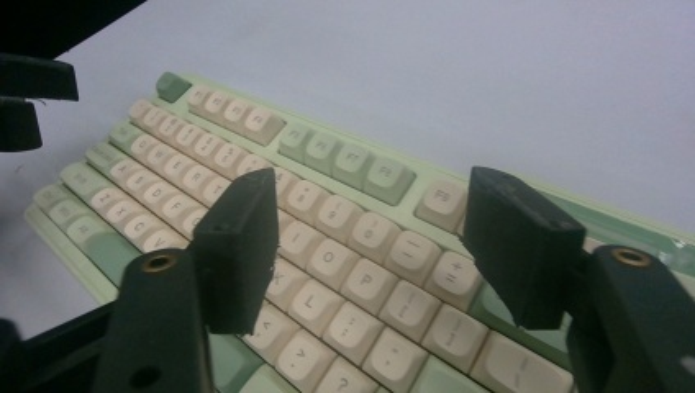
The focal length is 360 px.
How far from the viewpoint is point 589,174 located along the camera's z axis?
0.185 m

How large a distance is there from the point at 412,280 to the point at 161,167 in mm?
157

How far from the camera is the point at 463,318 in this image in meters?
0.125

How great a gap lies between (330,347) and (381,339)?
0.066ft

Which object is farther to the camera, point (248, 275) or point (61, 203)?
point (61, 203)

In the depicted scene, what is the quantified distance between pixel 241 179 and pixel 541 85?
21.3cm

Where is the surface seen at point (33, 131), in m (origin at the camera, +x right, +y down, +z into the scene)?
(-0.150, -0.031, 0.170)

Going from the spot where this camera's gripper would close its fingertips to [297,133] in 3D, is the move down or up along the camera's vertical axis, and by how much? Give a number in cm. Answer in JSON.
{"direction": "up", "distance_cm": 4.0}

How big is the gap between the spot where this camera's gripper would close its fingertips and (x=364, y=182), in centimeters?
5.5

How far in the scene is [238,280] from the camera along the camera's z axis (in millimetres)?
73

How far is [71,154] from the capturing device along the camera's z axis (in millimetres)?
283

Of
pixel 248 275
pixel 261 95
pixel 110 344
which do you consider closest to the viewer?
pixel 110 344

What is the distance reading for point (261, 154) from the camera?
198 millimetres

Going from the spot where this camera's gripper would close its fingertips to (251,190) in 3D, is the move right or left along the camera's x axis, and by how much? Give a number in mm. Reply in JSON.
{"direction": "left", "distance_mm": 32}

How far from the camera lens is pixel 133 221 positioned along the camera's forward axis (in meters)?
0.186

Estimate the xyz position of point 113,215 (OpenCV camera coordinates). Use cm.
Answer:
(-12.6, 1.0, 19.2)

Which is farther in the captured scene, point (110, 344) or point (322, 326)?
point (322, 326)

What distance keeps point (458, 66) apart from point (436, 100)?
3.8 cm

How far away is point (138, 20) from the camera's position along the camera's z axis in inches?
16.23

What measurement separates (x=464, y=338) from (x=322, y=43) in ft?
0.873

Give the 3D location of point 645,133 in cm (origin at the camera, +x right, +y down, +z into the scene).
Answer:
(16.2, -3.4, 19.2)

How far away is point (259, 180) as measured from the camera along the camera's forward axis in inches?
3.69

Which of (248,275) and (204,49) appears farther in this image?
(204,49)

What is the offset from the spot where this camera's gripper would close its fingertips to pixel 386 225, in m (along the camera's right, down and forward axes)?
(0.007, 0.005, 0.036)

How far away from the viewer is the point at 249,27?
13.75 inches

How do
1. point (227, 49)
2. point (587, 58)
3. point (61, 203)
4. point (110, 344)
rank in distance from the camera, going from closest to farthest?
1. point (110, 344)
2. point (61, 203)
3. point (587, 58)
4. point (227, 49)

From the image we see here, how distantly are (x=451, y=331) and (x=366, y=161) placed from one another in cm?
8.2
